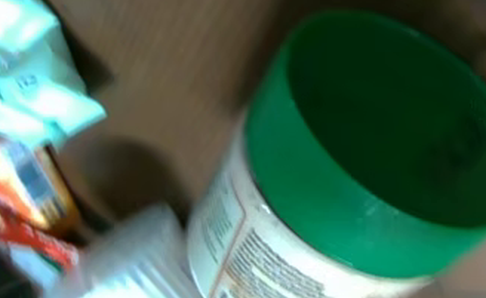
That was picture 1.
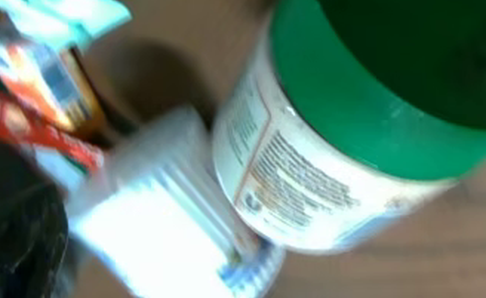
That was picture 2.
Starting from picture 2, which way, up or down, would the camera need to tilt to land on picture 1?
up
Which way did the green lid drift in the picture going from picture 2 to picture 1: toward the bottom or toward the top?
toward the bottom
